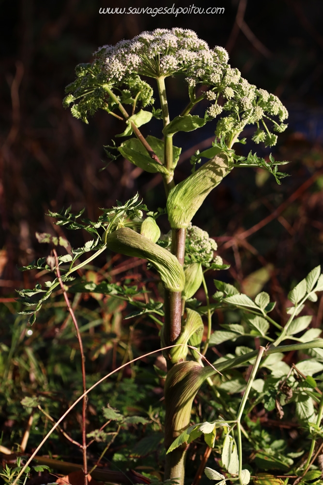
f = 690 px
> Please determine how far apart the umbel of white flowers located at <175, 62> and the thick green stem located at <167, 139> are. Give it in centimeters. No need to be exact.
7 cm
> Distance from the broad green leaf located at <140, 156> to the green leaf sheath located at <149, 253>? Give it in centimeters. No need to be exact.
10 cm
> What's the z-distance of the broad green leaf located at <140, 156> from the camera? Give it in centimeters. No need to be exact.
62 cm
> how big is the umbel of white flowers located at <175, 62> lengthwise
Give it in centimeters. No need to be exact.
18 cm
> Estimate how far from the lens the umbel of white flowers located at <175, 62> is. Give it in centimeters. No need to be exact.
57 cm
